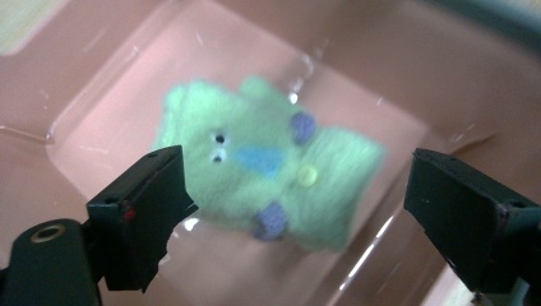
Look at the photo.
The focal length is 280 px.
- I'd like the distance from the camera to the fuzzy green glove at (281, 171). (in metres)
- 0.136 metres
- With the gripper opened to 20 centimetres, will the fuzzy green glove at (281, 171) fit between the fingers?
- yes
